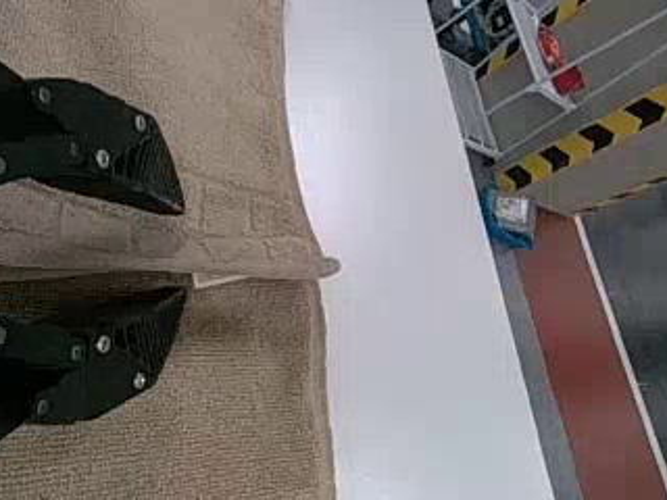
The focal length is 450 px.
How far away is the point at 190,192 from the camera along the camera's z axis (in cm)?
22.7

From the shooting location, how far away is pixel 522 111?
2132mm

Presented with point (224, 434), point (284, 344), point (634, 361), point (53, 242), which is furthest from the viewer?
point (634, 361)

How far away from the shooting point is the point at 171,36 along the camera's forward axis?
250mm

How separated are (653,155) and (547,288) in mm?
776

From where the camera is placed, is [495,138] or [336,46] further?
[495,138]

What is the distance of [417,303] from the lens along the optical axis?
325mm

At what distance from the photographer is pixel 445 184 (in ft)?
1.317

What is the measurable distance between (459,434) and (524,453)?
7.2 cm

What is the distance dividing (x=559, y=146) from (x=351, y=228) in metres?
2.009

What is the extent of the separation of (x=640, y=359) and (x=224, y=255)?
3.157 m

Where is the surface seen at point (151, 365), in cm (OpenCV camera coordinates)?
(-6.2, 4.0, 15.5)

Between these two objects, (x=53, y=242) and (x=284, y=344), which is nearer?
(x=53, y=242)

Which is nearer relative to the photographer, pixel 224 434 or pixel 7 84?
pixel 7 84

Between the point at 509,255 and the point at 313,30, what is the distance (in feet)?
6.356

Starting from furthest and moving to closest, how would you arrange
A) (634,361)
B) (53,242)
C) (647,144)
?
1. (634,361)
2. (647,144)
3. (53,242)

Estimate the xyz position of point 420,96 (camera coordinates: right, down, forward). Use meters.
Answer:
(0.083, -0.146, 0.429)

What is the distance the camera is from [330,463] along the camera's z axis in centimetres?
22.8

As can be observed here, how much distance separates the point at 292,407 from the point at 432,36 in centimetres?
43.1

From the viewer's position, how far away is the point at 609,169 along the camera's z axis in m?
2.139

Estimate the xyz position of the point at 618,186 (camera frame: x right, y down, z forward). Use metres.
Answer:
(1.495, -0.334, 2.337)

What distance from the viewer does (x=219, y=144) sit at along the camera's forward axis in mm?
249

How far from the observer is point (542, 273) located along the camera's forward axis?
224.9 centimetres
